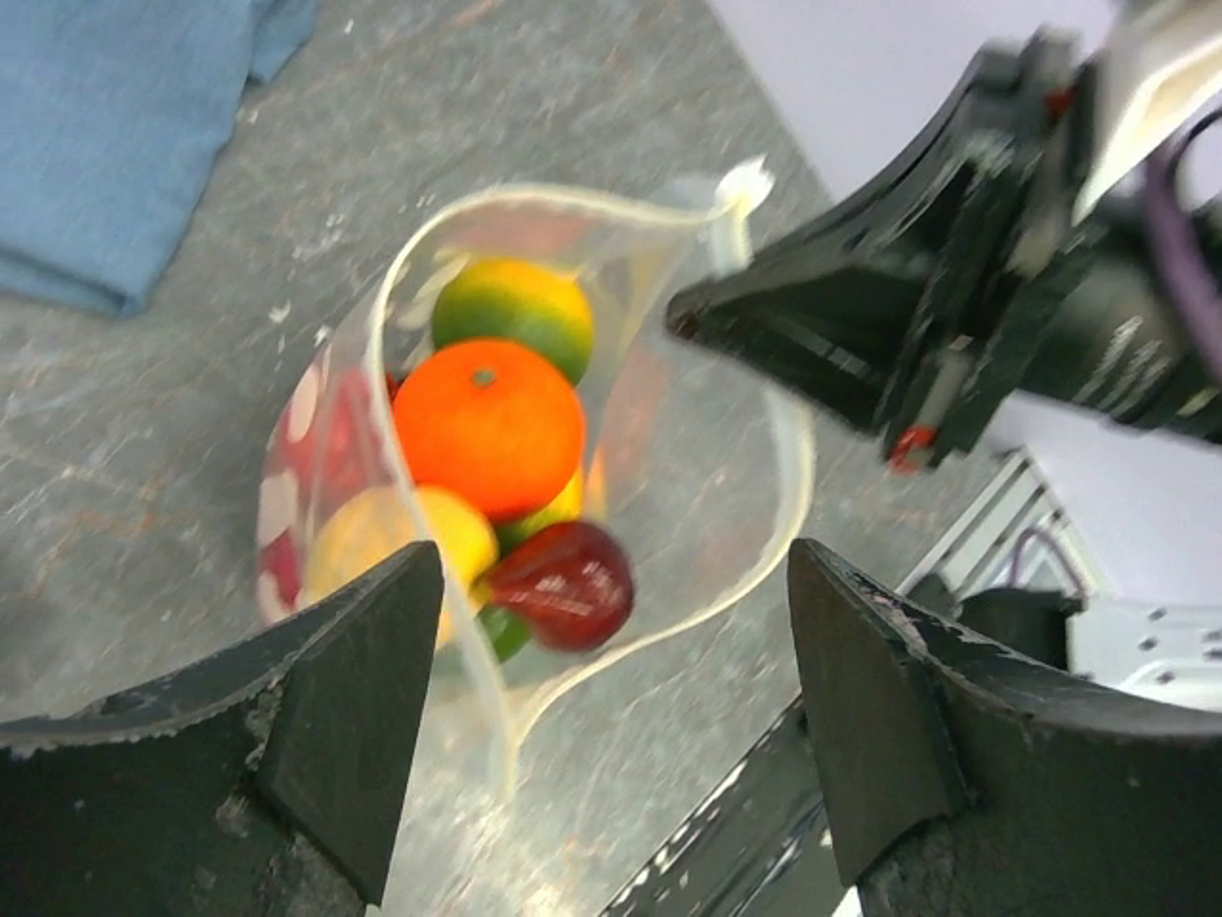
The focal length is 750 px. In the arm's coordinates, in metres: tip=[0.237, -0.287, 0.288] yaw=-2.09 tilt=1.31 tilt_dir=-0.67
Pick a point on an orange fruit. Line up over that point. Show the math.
Orange fruit: at (489, 421)
Spot straight below the gripper: (350, 680)
Gap right in the picture ≈ 0.011 m
Gap up in the picture ≈ 0.078 m
Picture right, in the arm's axes = (cos(yaw), sin(yaw)) = (cos(-2.09), sin(-2.09)) = (-0.496, -0.868)
Picture up, in the arm's axes = (-sin(yaw), cos(yaw)) = (0.868, -0.496)
Move = gap right × picture right + gap up × picture up = 0.011 × (-0.496, -0.868) + 0.078 × (0.868, -0.496) = (0.062, -0.048) m
Goal = tip + move = (0.237, -0.287) + (0.062, -0.048) = (0.299, -0.335) m
Length of the move = √(0.062² + (-0.048)²) = 0.078 m
Lined up already (within 0.02 m)? 0.078 ≥ 0.02, so no
